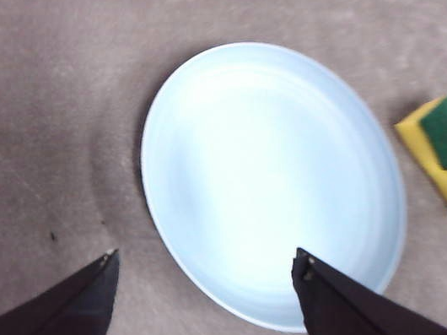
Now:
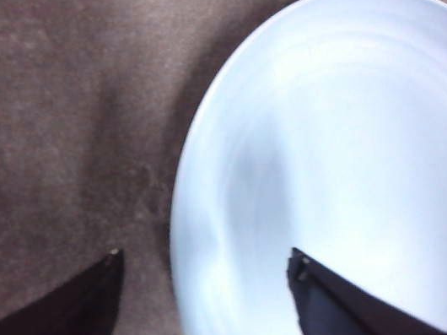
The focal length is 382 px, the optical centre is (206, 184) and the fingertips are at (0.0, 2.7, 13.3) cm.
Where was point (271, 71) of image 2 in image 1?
[190, 94]
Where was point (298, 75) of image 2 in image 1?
[208, 98]
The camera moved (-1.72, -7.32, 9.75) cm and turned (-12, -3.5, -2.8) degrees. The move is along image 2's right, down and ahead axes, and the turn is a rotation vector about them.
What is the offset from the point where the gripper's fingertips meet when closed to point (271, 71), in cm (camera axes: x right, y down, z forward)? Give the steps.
Match in image 1: (190, 94)
Lens distortion: small
With the camera's turn undone = (190, 94) rotated by (12, 3.5, 2.8) degrees = (220, 4)
Shift in y = 4 - 71 = -67 px
Pixels from centre = 4 - 184 = -180 px
Depth = (focal length · move down - pixels from centre · move ahead) / shift = (382 · (-7.32) - (-180) · 9.75) / (-67) = (-2796.24 - (-1755)) / (-67) = -1041.24 / (-67) = 15.5 cm
Right of the camera = (x - centre x) · depth / focal length = (271 - 206) · 15.5 / 382 = 2.6 cm
Down from the camera = (y - centre y) · depth / focal length = (71 - 184) · 15.5 / 382 = -4.6 cm
From the fingertips = (right, down, depth) - fingertips = (2.6, -4.6, 15.5) - (0.0, 2.7, 13.3) = (2.6, -7.3, 2.2) cm
Between the fingers? no
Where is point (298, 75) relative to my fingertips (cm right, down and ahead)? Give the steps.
Match in image 1: (208, 98)
Lens distortion: small
With the camera's turn undone = (208, 98) rotated by (12, 3.5, 2.8) degrees = (239, 9)
Shift in y = 9 - 75 = -66 px
Pixels from centre = 9 - 184 = -175 px
Depth = (focal length · move down - pixels from centre · move ahead) / shift = (382 · (-7.32) - (-175) · 9.75) / (-66) = (-2796.24 - (-1706.25)) / (-66) = -1089.99 / (-66) = 16.5 cm
Right of the camera = (x - centre x) · depth / focal length = (298 - 206) · 16.5 / 382 = 4.0 cm
Down from the camera = (y - centre y) · depth / focal length = (75 - 184) · 16.5 / 382 = -4.7 cm
From the fingertips = (right, down, depth) - fingertips = (4.0, -4.7, 16.5) - (0.0, 2.7, 13.3) = (4.0, -7.4, 3.2) cm
Between the fingers? no
